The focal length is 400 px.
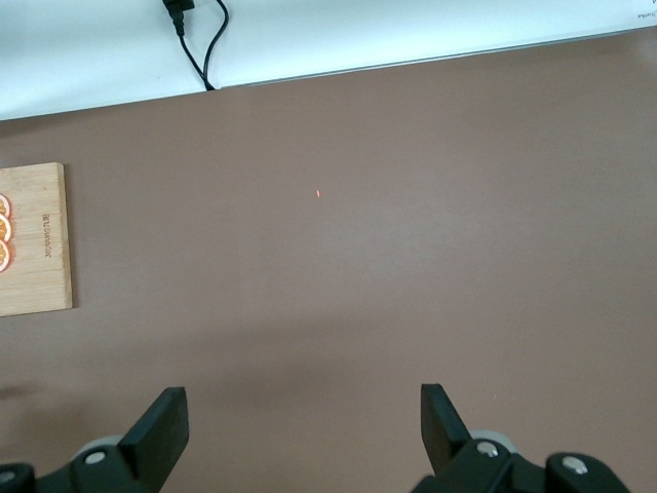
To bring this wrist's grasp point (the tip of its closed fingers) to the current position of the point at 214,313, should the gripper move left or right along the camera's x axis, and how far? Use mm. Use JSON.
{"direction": "left", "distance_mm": 173}

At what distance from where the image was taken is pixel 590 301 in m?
0.60

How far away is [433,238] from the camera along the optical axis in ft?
2.02

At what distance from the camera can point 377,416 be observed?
0.60m

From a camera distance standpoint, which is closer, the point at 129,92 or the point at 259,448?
the point at 259,448

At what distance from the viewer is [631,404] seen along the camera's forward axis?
1.928 feet

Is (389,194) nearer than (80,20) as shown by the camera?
Yes

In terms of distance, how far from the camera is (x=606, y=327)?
23.50 inches

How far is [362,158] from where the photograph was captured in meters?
0.63

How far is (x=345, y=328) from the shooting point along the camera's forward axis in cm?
61.3

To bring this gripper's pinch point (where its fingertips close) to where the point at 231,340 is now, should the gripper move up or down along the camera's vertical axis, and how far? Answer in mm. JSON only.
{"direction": "down", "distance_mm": 84}

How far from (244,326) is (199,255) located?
0.438ft

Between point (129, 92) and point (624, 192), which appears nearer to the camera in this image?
point (624, 192)

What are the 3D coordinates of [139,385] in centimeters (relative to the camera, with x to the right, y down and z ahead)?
(-30.2, 21.6, 62.0)

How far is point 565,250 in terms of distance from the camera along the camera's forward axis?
60.7 cm

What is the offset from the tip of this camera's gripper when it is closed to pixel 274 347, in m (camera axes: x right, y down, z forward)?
(-0.077, 0.095, 0.452)

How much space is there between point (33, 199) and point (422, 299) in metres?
0.64

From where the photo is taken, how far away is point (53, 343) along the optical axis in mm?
630

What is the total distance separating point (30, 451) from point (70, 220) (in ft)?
1.21

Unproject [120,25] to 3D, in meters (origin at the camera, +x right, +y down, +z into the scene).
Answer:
(-0.357, -0.378, 0.667)

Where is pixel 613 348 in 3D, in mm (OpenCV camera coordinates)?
(426, 152, 594)

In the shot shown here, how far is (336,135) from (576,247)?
41.1 centimetres

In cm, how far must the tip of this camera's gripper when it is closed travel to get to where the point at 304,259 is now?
46.3

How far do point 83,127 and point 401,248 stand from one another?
0.56 m

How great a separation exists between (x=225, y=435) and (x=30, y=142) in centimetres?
57.9
